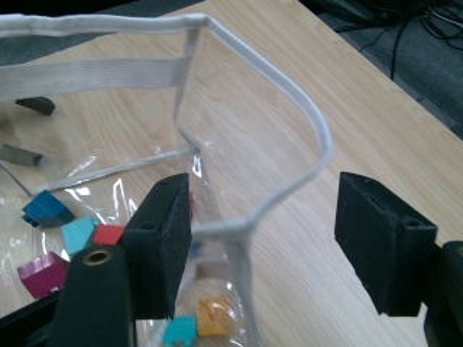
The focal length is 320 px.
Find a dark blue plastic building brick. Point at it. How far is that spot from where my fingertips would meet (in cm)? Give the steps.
Where the fingertips would meet: pixel (261, 192), depth ≈ 11.2 cm
Dark blue plastic building brick: pixel (48, 213), depth ≈ 31.1 cm
Ahead = object depth - fingertip depth = 31.1 - 11.2 = 19.9 cm
Right of the fingertips ≈ -19.6 cm
Down from the fingertips ≈ 3.3 cm
Straight-line distance = sqrt(ahead^2 + right^2 + down^2) = sqrt(19.9^2 + (-19.6)^2 + 3.3^2) = 28.1 cm
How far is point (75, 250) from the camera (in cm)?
29.7
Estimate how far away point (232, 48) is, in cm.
21.7
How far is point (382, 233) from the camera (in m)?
0.076
